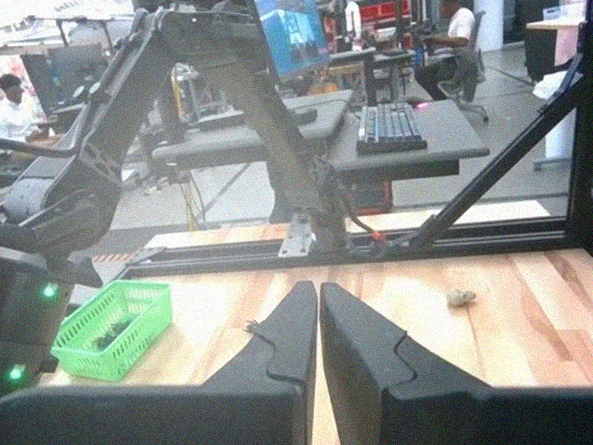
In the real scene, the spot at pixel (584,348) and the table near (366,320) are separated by 0.46 m, point to point.
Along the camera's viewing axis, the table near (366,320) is 0.08 m out.
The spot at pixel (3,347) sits 0.27 m from the camera.
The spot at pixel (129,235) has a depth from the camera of 3.22 m.
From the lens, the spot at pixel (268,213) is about 3.11 m away.
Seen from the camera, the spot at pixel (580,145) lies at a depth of 0.54 m.
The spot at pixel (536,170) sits 3.00 m from the camera.
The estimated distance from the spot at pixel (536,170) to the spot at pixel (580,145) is 2.81 m.
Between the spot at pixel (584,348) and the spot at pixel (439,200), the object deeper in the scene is the spot at pixel (439,200).
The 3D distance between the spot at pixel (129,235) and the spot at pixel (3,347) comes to 3.16 m.
